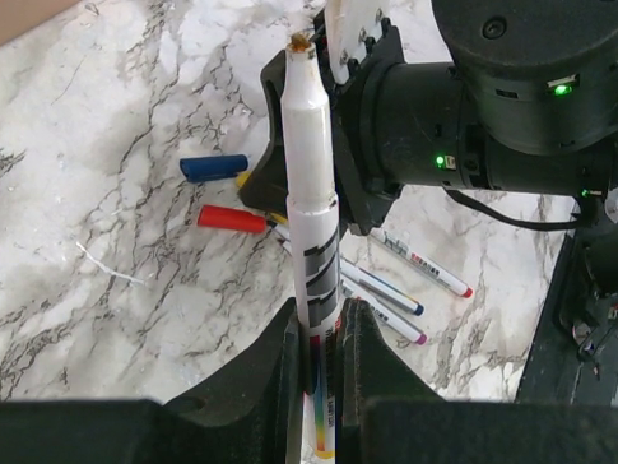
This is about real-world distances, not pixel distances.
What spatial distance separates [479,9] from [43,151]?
23.2 centimetres

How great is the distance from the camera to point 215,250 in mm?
304

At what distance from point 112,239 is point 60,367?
0.07 metres

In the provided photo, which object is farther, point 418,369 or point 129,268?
point 418,369

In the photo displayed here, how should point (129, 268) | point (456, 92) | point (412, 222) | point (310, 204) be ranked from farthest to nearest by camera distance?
point (412, 222) → point (129, 268) → point (456, 92) → point (310, 204)

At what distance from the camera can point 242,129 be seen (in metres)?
0.34

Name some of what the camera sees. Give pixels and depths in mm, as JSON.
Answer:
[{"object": "uncapped pen", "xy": [311, 191], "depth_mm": 92}]

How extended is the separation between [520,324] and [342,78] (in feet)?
1.04

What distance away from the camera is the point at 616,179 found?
18.2 centimetres

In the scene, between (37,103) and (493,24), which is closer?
(493,24)

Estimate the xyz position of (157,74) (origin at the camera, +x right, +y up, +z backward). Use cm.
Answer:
(-9.2, 9.6, -31.7)

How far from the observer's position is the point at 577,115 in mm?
142

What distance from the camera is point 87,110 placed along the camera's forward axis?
0.948 feet

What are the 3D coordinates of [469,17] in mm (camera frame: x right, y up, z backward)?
(43, 57, -131)

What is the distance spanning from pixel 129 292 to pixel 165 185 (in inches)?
2.60

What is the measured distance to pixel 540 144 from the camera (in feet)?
0.52

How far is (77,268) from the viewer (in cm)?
26.3

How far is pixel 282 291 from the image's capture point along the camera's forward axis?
31.9 centimetres
